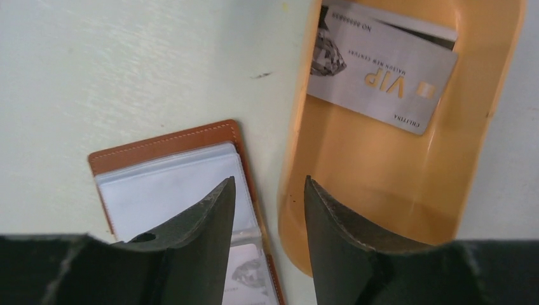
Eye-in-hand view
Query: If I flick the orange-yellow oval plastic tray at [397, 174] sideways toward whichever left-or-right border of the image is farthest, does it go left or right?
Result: Left
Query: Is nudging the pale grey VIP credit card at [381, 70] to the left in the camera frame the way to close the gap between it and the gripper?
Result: Yes
